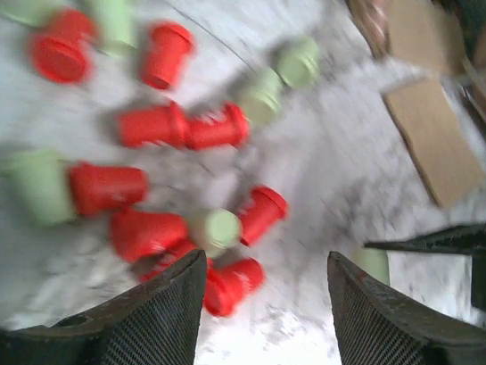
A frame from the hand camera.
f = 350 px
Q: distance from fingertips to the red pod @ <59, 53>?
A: 18.7 centimeters
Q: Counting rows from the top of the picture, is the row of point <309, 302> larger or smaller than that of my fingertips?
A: larger
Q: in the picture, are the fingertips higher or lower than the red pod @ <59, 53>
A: lower
